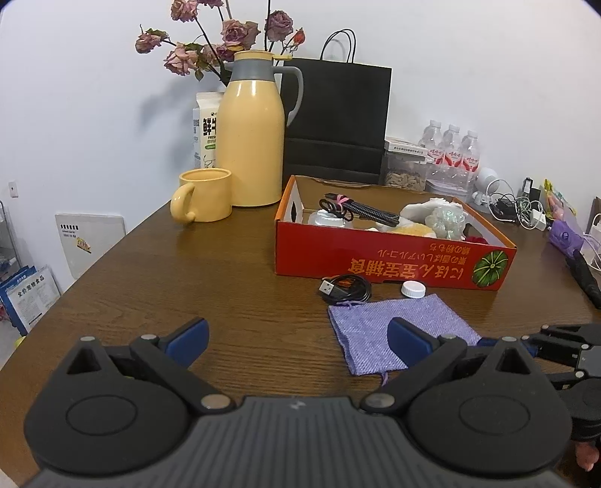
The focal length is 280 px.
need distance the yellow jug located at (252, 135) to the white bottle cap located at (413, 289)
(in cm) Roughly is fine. about 38 cm
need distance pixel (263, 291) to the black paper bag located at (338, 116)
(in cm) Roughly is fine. about 47 cm
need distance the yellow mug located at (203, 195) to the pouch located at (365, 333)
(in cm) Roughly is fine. about 34 cm
